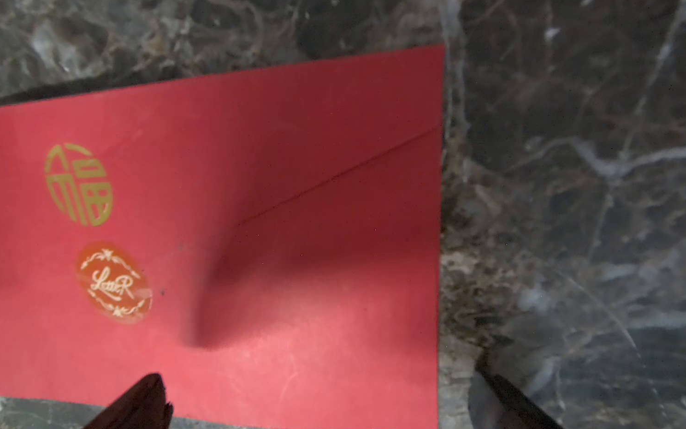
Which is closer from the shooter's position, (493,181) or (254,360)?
(493,181)

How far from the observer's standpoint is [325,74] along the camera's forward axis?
78 millimetres

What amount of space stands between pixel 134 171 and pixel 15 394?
0.12 metres

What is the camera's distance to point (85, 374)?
4.62 inches

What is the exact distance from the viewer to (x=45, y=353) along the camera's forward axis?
11.6cm

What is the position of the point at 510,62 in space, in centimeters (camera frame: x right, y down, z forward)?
(3.8, -3.3, 7.4)

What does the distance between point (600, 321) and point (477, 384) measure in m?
0.04

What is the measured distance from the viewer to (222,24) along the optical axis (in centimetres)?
7.6

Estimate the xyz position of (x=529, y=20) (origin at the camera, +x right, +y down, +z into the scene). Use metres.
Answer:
(0.041, -0.040, 0.072)

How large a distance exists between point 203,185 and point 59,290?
7.3 cm

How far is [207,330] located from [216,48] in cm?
8.3

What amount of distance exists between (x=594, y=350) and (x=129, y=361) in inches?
6.07

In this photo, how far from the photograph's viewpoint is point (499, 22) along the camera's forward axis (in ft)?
0.24

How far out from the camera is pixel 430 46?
7.4 cm

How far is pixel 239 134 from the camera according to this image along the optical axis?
8.4 cm

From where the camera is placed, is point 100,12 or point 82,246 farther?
point 82,246

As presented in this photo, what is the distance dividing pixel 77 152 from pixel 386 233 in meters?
0.10

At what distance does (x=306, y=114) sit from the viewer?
81 mm

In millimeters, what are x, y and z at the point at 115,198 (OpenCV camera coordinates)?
(-73, -5, 93)

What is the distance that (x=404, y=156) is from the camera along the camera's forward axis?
0.268 feet
